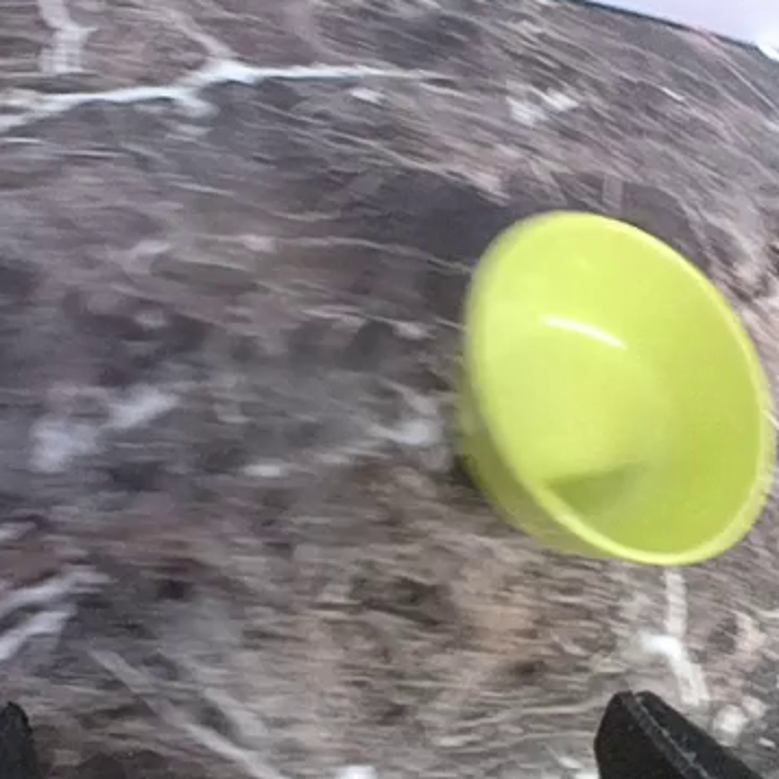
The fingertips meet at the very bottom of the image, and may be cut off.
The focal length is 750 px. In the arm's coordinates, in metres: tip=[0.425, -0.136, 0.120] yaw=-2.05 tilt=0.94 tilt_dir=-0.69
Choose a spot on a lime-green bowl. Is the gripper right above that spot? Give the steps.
Lime-green bowl: pixel (616, 415)
Where the gripper would land: (211, 736)
Offset right in the picture ≈ 0.138 m
Offset up in the picture ≈ 0.102 m
Picture right, in the arm's axes = (cos(yaw), sin(yaw)) = (cos(-2.05), sin(-2.05)) = (-0.461, -0.887)
Picture up, in the arm's axes = (-sin(yaw), cos(yaw)) = (0.887, -0.461)
Move = offset right × picture right + offset up × picture up = 0.138 × (-0.461, -0.887) + 0.102 × (0.887, -0.461) = (0.027, -0.169) m
New position = tip + move = (0.425, -0.136) + (0.027, -0.169) = (0.452, -0.305) m
Length of the move = √(0.027² + (-0.169)²) = 0.171 m
Lined up (within 0.02 m)? 0.171 ≥ 0.02, so no
